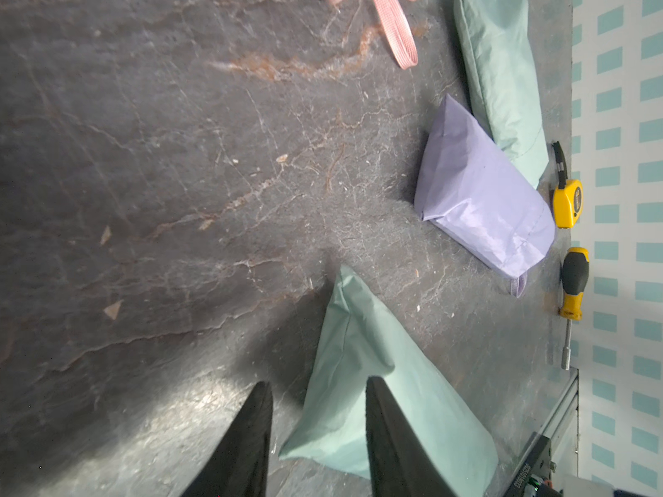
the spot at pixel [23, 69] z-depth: 7.6 centimetres
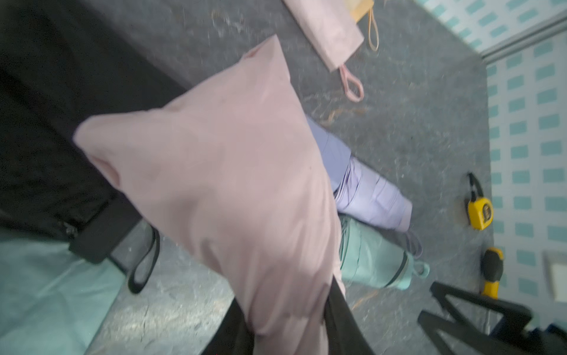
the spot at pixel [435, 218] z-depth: 39.0 centimetres
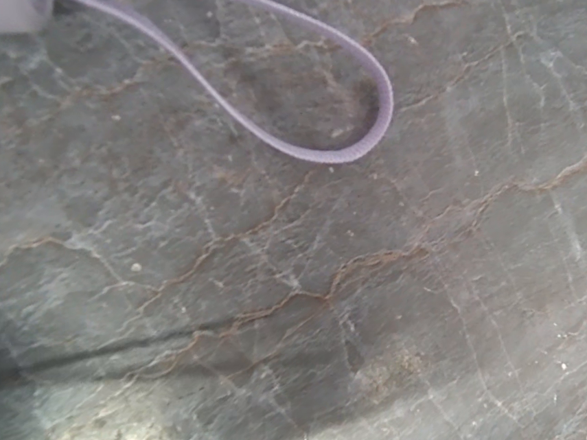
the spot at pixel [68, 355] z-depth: 12.3 centimetres
